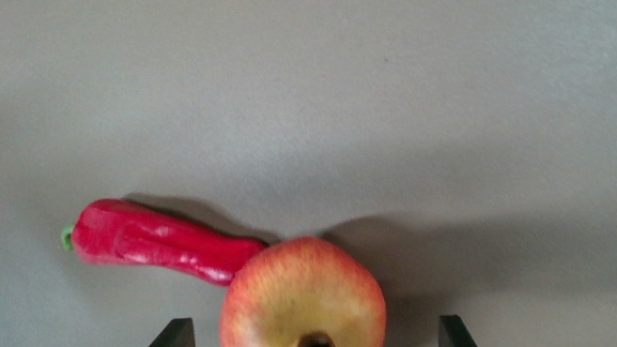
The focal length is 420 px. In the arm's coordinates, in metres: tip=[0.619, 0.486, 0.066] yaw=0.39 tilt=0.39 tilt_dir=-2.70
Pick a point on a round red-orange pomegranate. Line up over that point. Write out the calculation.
Round red-orange pomegranate: pixel (305, 325)
Spot straight below the gripper: (317, 325)
Error right in the image ≈ -0.004 m
Error up in the image ≈ 0.001 m
Image right, in the arm's axes = (cos(yaw), sin(yaw)) = (cos(0.39), sin(0.39)) = (0.925, 0.380)
Image up, in the arm's axes = (-sin(yaw), cos(yaw)) = (-0.380, 0.925)
Move = error right · image right + error up · image up = -0.004 · (0.925, 0.380) + 0.001 · (-0.380, 0.925) = (-0.004, -0.001) m
Goal = tip + move = (0.619, 0.486) + (-0.004, -0.001) = (0.615, 0.485) m
Distance to move = √((-0.004)² + (-0.001)²) = 0.004 m
Already lined up (within 0.02 m)? 0.004 < 0.02, so yes
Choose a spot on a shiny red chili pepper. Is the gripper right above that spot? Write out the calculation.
Shiny red chili pepper: pixel (162, 238)
Spot straight below the gripper: (317, 325)
Error right in the image ≈ -0.108 m
Error up in the image ≈ 0.017 m
Image right, in the arm's axes = (cos(yaw), sin(yaw)) = (cos(0.39), sin(0.39)) = (0.925, 0.380)
Image up, in the arm's axes = (-sin(yaw), cos(yaw)) = (-0.380, 0.925)
Move = error right · image right + error up · image up = -0.108 · (0.925, 0.380) + 0.017 · (-0.380, 0.925) = (-0.106, -0.025) m
Goal = tip + move = (0.619, 0.486) + (-0.106, -0.025) = (0.513, 0.461) m
Distance to move = √((-0.106)² + (-0.025)²) = 0.109 m
Lined up (within 0.02 m)? 0.109 ≥ 0.02, so no
